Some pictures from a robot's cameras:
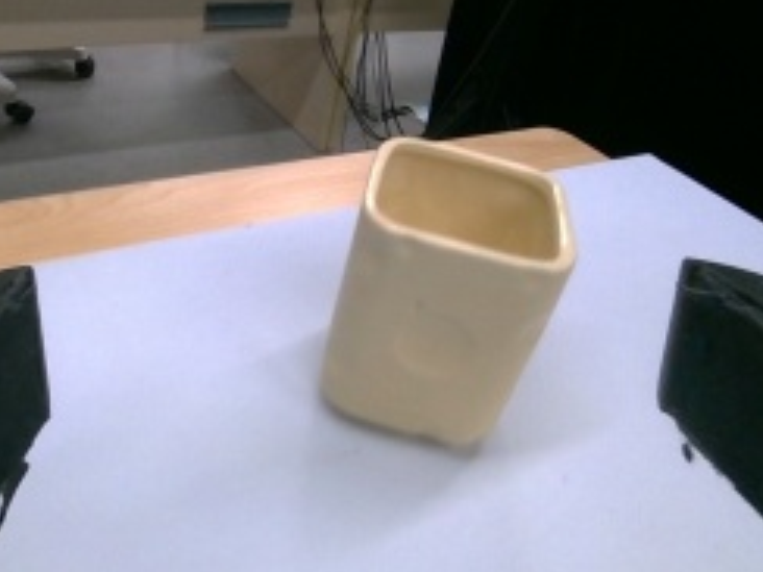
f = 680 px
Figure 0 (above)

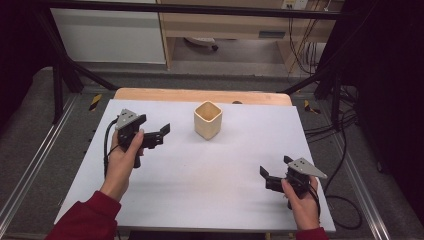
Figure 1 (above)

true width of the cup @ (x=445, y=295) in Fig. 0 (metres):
0.081
